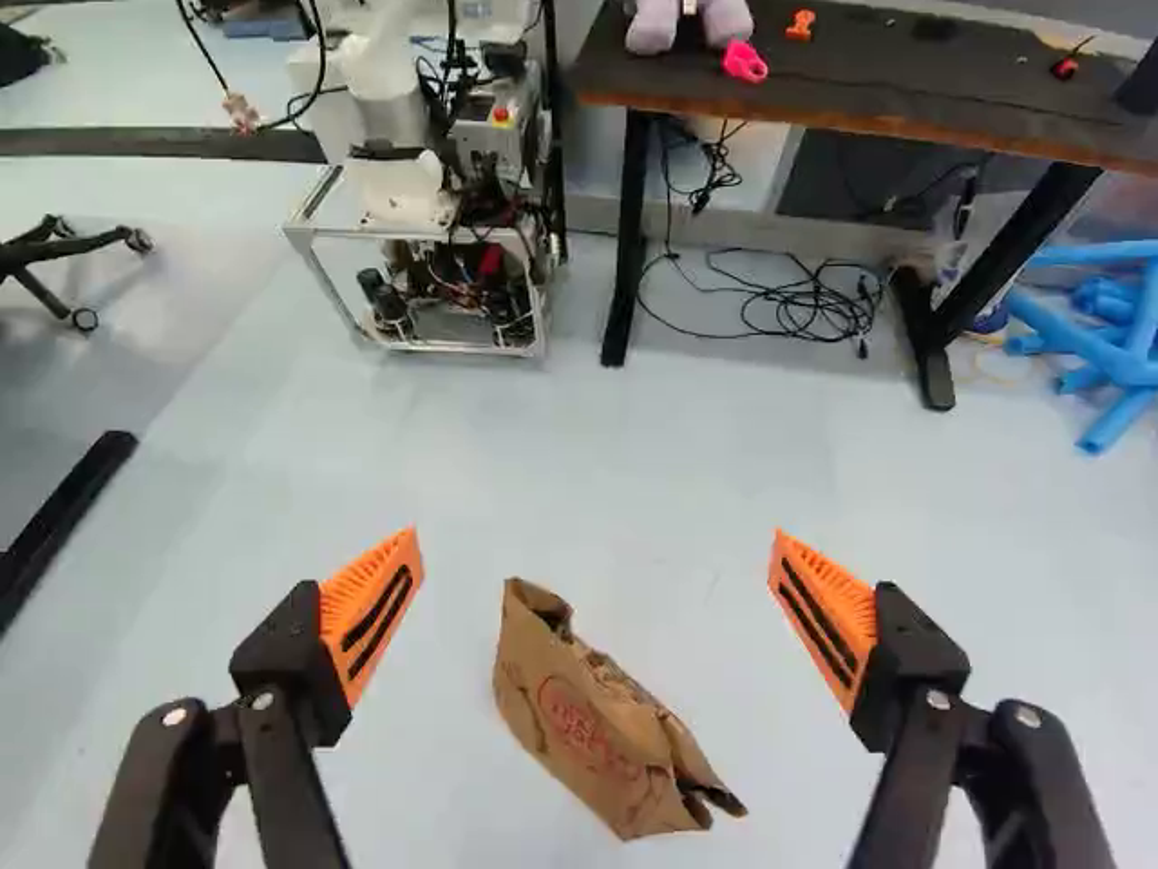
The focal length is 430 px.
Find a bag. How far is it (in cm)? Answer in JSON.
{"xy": [590, 732], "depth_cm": 59.0}
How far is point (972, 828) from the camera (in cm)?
69.1
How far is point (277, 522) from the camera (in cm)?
92.9
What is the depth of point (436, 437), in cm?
104.3
